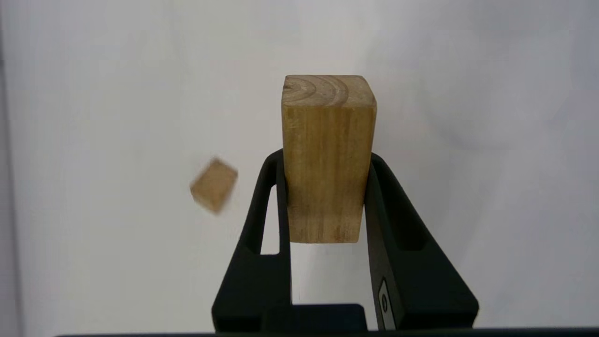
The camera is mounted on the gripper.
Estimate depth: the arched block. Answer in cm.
around 10.2 cm
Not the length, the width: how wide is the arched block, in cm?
around 2.9 cm
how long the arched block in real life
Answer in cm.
around 6.5 cm
